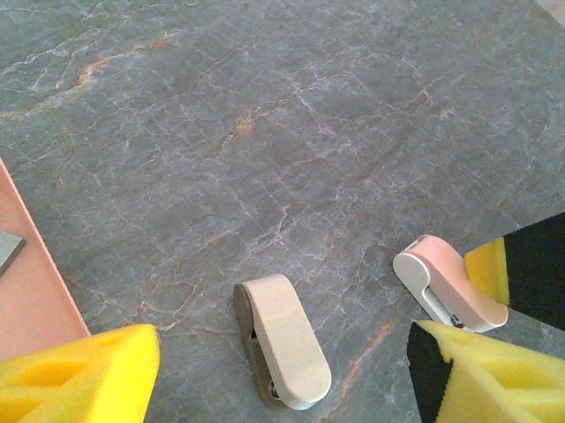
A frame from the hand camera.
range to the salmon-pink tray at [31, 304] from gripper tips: 14 cm.
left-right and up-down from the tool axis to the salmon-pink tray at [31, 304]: Left: 12 cm, then down: 4 cm.
